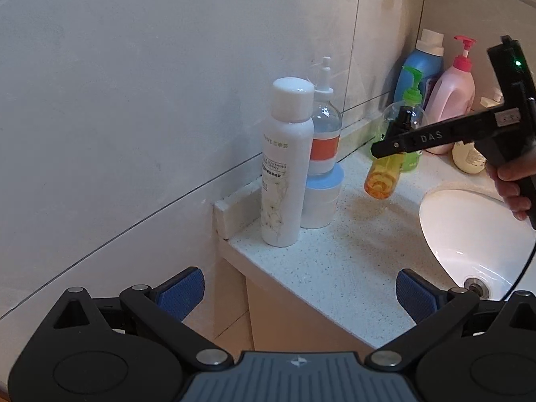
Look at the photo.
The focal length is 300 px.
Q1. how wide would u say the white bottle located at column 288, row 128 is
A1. 4.1 centimeters

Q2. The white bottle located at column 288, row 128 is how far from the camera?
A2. 23.6 centimeters

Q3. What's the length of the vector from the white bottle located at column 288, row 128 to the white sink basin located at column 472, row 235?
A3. 45.0 centimeters

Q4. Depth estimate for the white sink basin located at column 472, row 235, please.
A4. 50.2 centimeters

